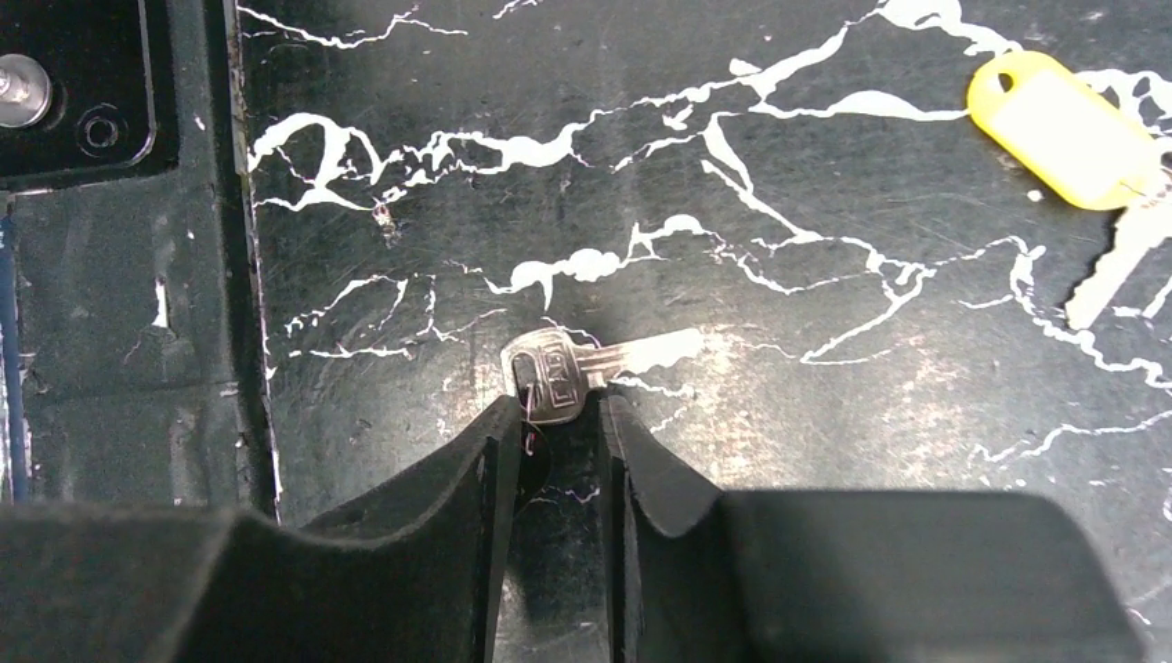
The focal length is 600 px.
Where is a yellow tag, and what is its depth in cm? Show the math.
Position in the image: (1052, 120)
Edge pixels: (985, 63), (1136, 191)
Span in the image = √((1136 - 985)² + (191 - 63)²) = 198 px
True span ≈ 4.9 cm
Depth = focal length × true span / span in the image = 600 × 4.9 / 198 = 14.8 cm
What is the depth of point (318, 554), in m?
0.04
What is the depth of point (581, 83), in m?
0.16
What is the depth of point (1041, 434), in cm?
15.3
